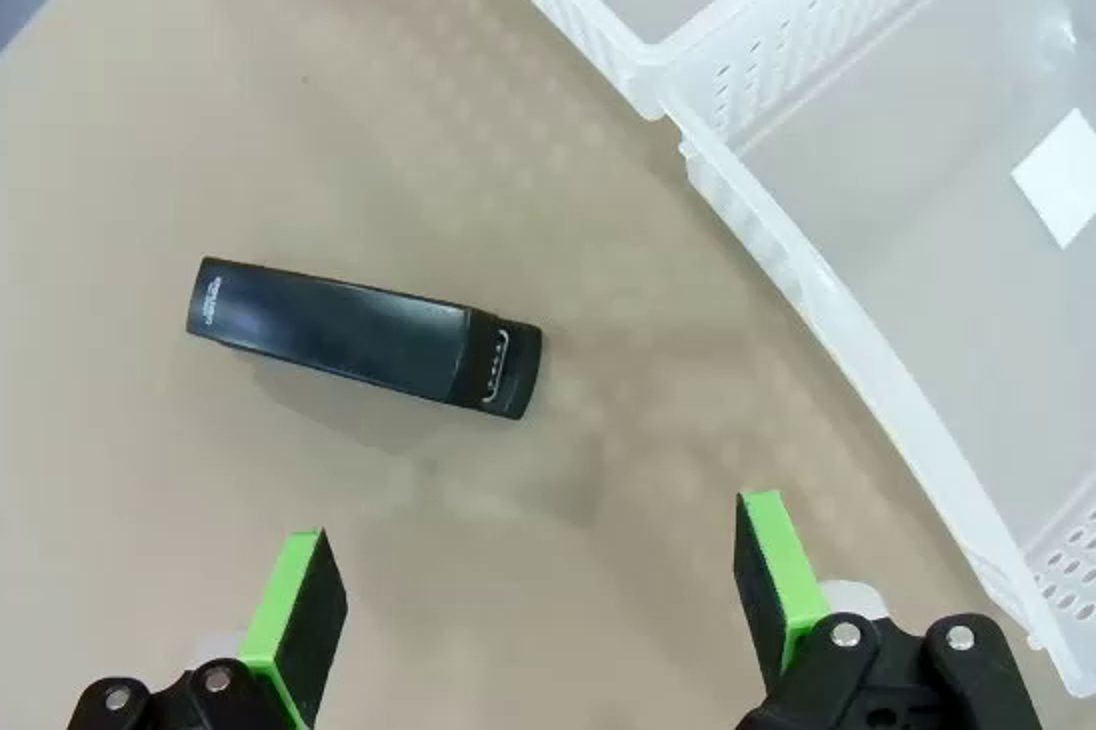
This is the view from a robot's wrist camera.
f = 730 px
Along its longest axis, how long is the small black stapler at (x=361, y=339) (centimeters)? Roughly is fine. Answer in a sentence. The length of the small black stapler at (x=361, y=339) is about 12 cm.
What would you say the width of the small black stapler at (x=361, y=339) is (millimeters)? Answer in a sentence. The breadth of the small black stapler at (x=361, y=339) is about 27 mm.
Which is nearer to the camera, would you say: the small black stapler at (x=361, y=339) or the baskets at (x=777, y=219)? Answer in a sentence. Between the small black stapler at (x=361, y=339) and the baskets at (x=777, y=219), the lens is nearest to the baskets.
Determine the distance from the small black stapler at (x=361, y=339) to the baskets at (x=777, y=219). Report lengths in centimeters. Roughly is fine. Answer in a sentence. The distance of the small black stapler at (x=361, y=339) from the baskets at (x=777, y=219) is about 12 cm.
